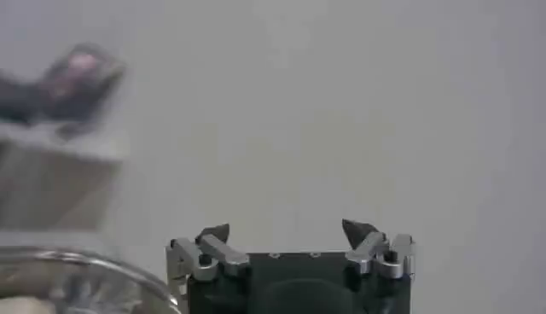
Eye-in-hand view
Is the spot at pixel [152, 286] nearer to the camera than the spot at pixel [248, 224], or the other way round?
the spot at pixel [152, 286]
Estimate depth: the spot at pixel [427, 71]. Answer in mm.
approximately 468 millimetres
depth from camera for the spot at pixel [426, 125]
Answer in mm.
approximately 475 millimetres
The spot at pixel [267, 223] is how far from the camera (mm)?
approximately 451 millimetres
